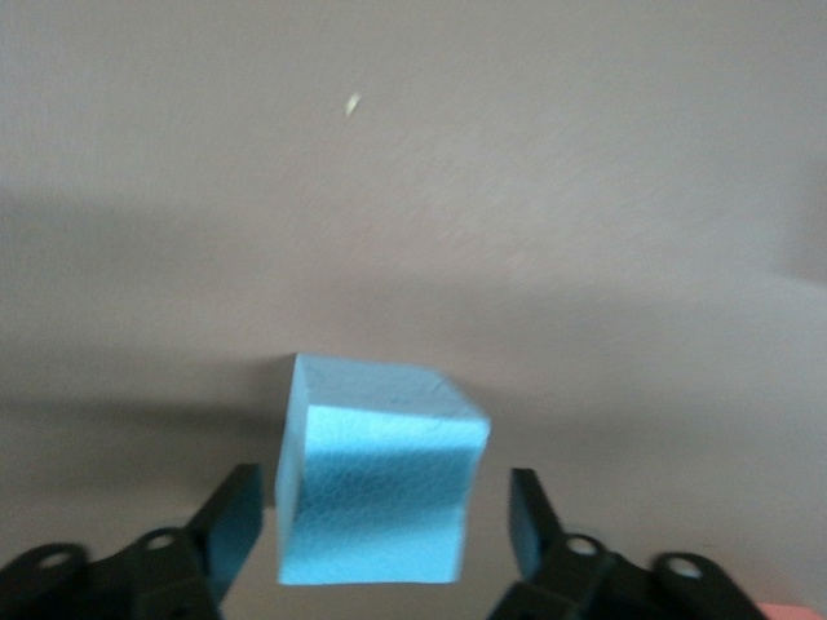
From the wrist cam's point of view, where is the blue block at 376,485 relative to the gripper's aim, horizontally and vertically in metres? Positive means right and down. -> [-0.002, -0.013]
